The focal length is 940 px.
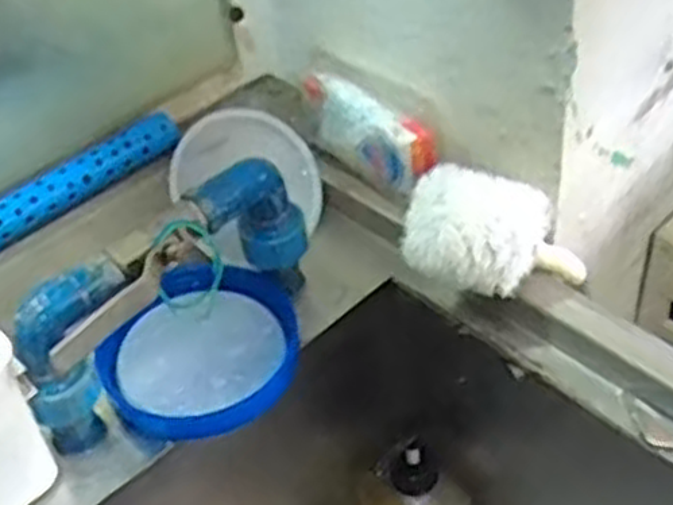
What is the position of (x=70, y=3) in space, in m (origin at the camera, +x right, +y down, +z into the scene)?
(-0.177, -0.165, 0.628)

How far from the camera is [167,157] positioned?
638 mm

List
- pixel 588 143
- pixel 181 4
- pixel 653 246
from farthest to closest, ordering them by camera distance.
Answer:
pixel 653 246 > pixel 181 4 > pixel 588 143

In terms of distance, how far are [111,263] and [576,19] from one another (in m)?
0.284

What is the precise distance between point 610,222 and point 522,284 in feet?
0.427

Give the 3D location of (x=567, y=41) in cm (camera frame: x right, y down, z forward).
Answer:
(12.5, -11.5, 50.5)

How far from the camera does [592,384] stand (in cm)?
56.0

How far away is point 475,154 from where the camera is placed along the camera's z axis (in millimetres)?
615

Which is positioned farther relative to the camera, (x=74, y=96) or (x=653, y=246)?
(x=653, y=246)

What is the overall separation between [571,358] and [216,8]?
33.7cm

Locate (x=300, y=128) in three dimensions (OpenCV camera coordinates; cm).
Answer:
(-2.7, -9.1, 69.0)

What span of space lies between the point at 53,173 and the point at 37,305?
133mm

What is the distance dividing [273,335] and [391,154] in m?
0.146

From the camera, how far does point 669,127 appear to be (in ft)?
2.180

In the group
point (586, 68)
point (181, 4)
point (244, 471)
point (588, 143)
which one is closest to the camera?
point (586, 68)

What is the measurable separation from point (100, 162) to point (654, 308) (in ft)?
1.543

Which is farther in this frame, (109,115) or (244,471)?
(244,471)

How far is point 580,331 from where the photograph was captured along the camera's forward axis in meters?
0.566

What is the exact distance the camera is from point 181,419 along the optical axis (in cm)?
56.2

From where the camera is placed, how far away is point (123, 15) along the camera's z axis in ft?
2.101

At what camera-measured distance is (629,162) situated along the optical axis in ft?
2.122

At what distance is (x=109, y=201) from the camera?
0.628 meters

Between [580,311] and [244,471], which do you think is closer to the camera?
[580,311]
